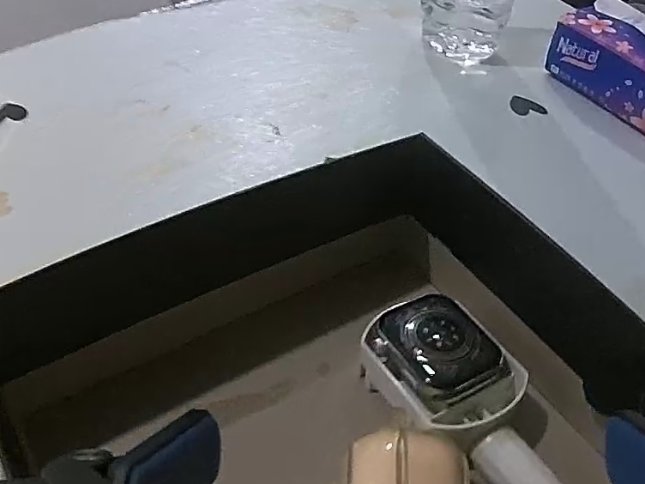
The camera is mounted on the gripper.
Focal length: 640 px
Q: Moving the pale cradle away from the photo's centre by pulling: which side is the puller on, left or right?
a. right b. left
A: a
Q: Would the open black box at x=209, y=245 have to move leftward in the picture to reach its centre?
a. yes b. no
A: b
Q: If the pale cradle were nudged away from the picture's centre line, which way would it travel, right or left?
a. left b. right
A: b
